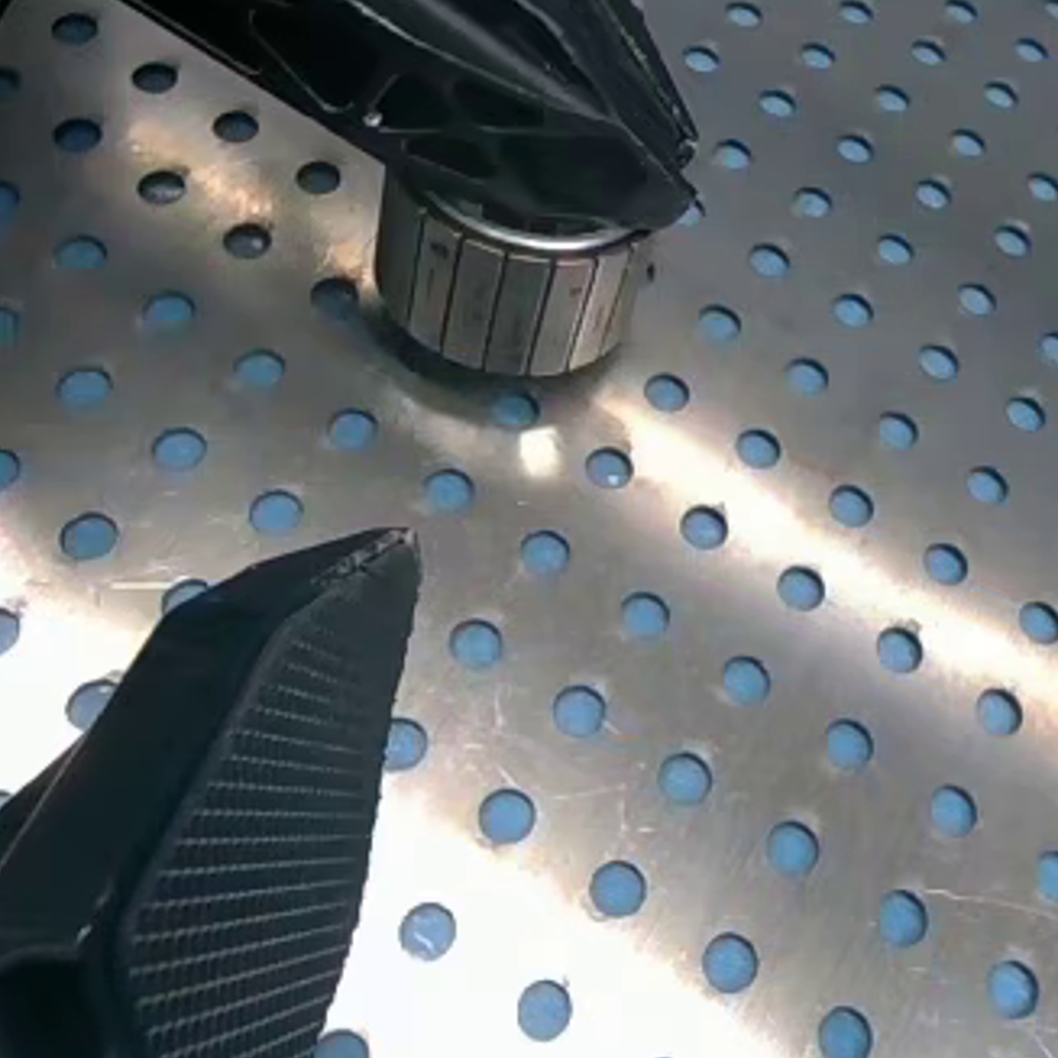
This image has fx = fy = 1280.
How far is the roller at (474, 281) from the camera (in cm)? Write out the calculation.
Physical size: about 3.4 cm
Edges: (375, 258), (624, 316)
Apparent size = sqrt((624 - 375)^2 + (316 - 258)^2) = 256 px
Distance = focal length * physical size / apparent size = 1280 * 3.4 / 256 = 17.0 cm
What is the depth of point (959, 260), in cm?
22.0
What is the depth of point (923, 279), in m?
0.21
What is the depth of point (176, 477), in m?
0.17
